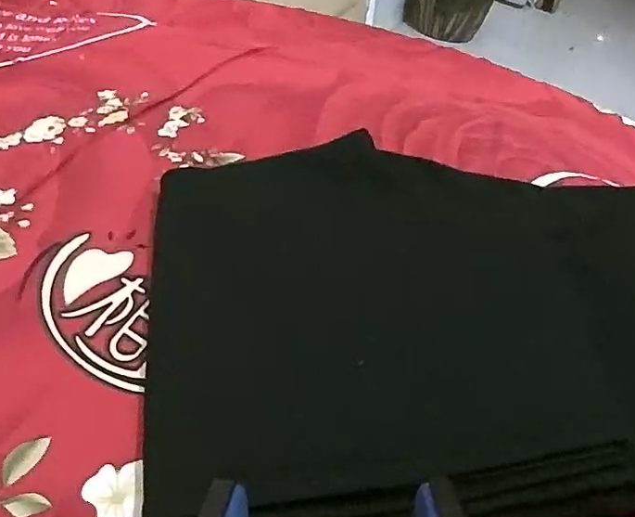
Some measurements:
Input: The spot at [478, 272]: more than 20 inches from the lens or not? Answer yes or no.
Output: No
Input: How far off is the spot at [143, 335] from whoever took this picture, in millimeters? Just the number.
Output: 243
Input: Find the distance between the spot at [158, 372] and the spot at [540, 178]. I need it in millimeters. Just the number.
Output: 265
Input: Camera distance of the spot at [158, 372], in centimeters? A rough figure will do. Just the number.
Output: 22
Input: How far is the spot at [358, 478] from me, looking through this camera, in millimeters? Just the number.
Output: 199
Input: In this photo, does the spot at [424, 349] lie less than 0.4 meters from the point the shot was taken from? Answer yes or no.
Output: Yes
